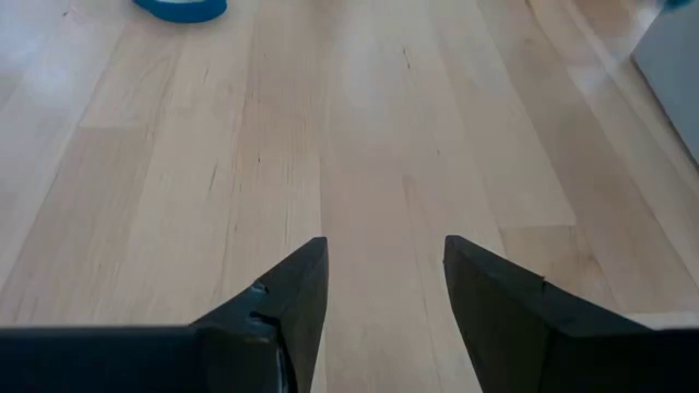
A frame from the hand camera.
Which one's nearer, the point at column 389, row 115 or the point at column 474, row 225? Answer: the point at column 474, row 225
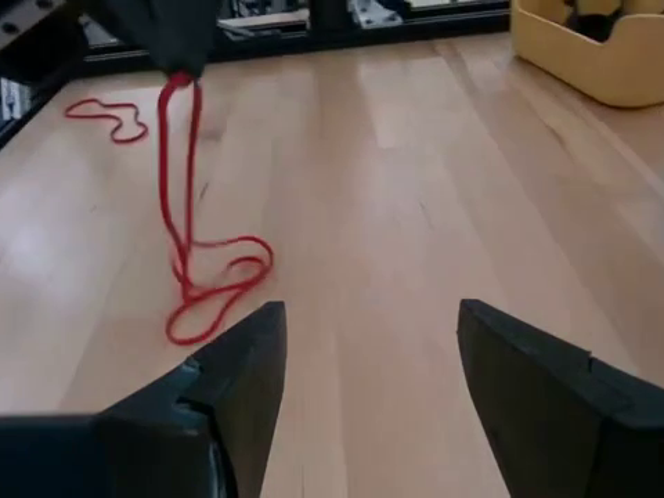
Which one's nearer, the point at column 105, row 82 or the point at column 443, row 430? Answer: the point at column 443, row 430
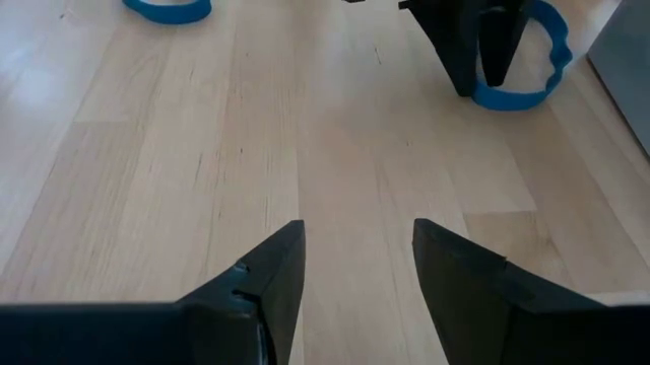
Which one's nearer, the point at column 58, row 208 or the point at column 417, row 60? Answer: the point at column 58, row 208
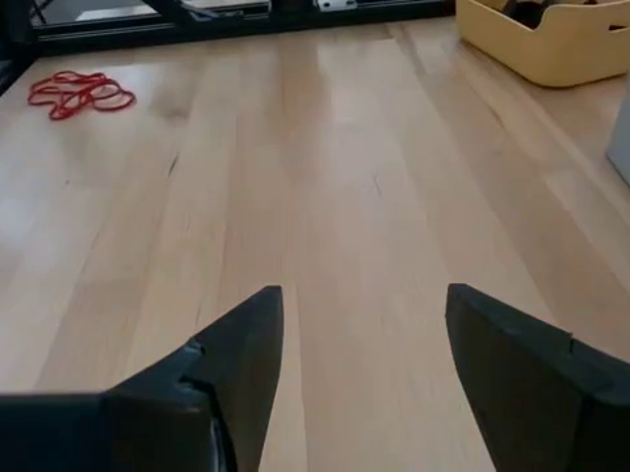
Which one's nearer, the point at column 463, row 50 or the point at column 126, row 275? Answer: the point at column 126, row 275
